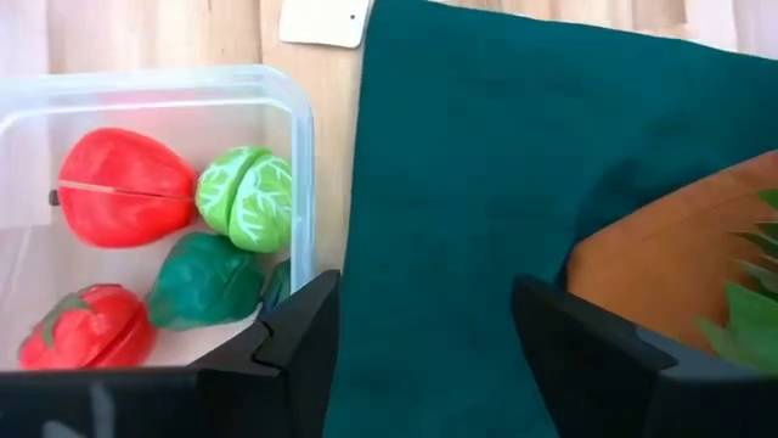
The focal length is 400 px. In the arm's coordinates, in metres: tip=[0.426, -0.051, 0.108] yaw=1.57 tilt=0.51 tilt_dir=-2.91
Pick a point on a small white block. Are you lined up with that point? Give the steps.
Small white block: pixel (325, 18)
Where the gripper would land: (431, 285)
Offset right in the image: about -0.058 m
Offset up in the image: about 0.152 m
Image right, in the arm's axes = (cos(yaw), sin(yaw)) = (cos(1.57), sin(1.57)) = (0.001, 1.000)
Image up, in the arm's axes = (-sin(yaw), cos(yaw)) = (-1.000, 0.001)
Move = offset right * image right + offset up * image up = -0.058 * (0.001, 1.000) + 0.152 * (-1.000, 0.001) = (-0.152, -0.058) m
Target = tip + move = (0.426, -0.051) + (-0.152, -0.058) = (0.274, -0.109) m
Distance to move = sqrt((-0.152)^2 + (-0.058)^2) = 0.163 m
Lined up (within 0.02 m)? 0.163 >= 0.02, so no
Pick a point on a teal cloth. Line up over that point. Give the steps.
Teal cloth: pixel (488, 158)
Where the gripper would land: (431, 285)
Offset right in the image: about 0.031 m
Offset up in the image: about 0.066 m
Image right, in the arm's axes = (cos(yaw), sin(yaw)) = (cos(1.57), sin(1.57)) = (0.001, 1.000)
Image up, in the arm's axes = (-sin(yaw), cos(yaw)) = (-1.000, 0.001)
Move = offset right * image right + offset up * image up = 0.031 * (0.001, 1.000) + 0.066 * (-1.000, 0.001) = (-0.066, 0.031) m
Target = tip + move = (0.426, -0.051) + (-0.066, 0.031) = (0.360, -0.020) m
Distance to move = sqrt((-0.066)^2 + 0.031^2) = 0.073 m
Lined up before moving (within 0.02 m)? 0.073 >= 0.02, so no
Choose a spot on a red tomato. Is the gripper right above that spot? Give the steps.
Red tomato: pixel (73, 327)
Where the gripper would land: (431, 285)
Offset right in the image: about -0.158 m
Offset up in the image: about -0.019 m
Image right, in the arm's axes = (cos(yaw), sin(yaw)) = (cos(1.57), sin(1.57)) = (0.001, 1.000)
Image up, in the arm's axes = (-sin(yaw), cos(yaw)) = (-1.000, 0.001)
Move = offset right * image right + offset up * image up = -0.158 * (0.001, 1.000) + (-0.019) * (-1.000, 0.001) = (0.019, -0.158) m
Target = tip + move = (0.426, -0.051) + (0.019, -0.158) = (0.445, -0.209) m
Distance to move = sqrt(0.019^2 + (-0.158)^2) = 0.159 m
Lined up (within 0.02 m)? 0.159 >= 0.02, so no
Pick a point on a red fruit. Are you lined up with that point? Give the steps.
Red fruit: pixel (122, 189)
Where the gripper would land: (431, 285)
Offset right in the image: about -0.138 m
Offset up in the image: about 0.043 m
Image right, in the arm's axes = (cos(yaw), sin(yaw)) = (cos(1.57), sin(1.57)) = (0.001, 1.000)
Image up, in the arm's axes = (-sin(yaw), cos(yaw)) = (-1.000, 0.001)
Move = offset right * image right + offset up * image up = -0.138 * (0.001, 1.000) + 0.043 * (-1.000, 0.001) = (-0.043, -0.138) m
Target = tip + move = (0.426, -0.051) + (-0.043, -0.138) = (0.383, -0.189) m
Distance to move = sqrt((-0.043)^2 + (-0.138)^2) = 0.145 m
Lined up (within 0.02 m)? 0.145 >= 0.02, so no
